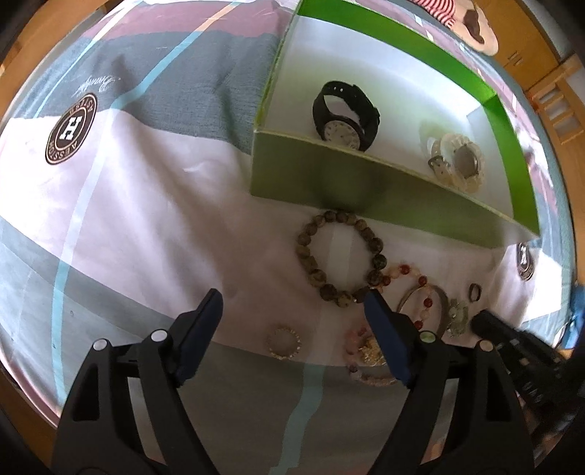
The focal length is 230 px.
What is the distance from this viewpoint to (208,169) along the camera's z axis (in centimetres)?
14.2

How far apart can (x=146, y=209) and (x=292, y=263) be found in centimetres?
10.3

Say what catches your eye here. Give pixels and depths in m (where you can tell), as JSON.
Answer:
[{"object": "small beaded ring", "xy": [284, 342]}, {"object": "black watch", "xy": [345, 116]}, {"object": "bedsheet", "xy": [147, 204], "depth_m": 0.124}, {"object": "cream watch", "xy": [457, 162], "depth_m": 0.184}, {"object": "brown bead bracelet", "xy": [342, 256]}, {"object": "green box", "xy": [366, 190], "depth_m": 0.114}]

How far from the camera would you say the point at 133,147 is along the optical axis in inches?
4.93

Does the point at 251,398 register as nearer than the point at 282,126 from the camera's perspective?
Yes

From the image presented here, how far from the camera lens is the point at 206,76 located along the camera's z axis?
0.157m

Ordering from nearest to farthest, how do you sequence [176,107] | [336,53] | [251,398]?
[251,398], [176,107], [336,53]

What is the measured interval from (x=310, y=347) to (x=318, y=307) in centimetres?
2.8

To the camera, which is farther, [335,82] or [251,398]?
[335,82]

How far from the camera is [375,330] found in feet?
0.310

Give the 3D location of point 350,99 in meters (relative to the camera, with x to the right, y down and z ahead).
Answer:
(0.053, -0.120, 0.173)

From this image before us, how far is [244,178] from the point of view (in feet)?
0.478

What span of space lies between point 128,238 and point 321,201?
132 mm

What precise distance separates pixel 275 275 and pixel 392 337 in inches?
3.15

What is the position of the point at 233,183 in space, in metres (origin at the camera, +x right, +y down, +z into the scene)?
(-0.039, -0.033, 0.143)

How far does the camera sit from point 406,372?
0.198ft

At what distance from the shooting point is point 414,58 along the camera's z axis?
0.172 meters

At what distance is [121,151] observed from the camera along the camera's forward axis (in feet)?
0.405
